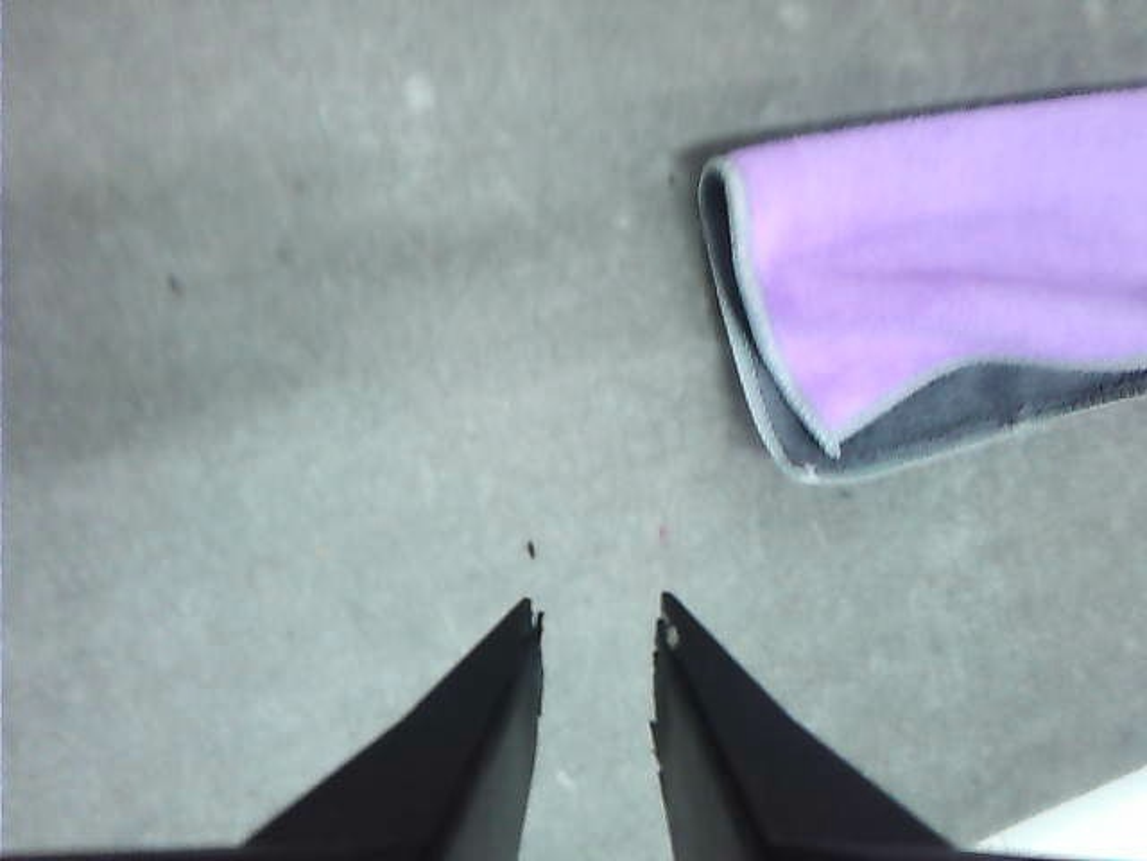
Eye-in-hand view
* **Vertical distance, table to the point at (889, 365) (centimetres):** 1.7
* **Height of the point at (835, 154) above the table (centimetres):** 1.8
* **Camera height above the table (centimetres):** 24.7
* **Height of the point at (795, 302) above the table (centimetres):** 1.6
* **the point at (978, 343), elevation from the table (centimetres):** 2.0
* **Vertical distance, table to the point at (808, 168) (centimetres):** 1.9
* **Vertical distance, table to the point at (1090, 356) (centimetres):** 1.5
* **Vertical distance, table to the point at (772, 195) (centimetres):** 2.1
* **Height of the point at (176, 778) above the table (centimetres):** 0.0
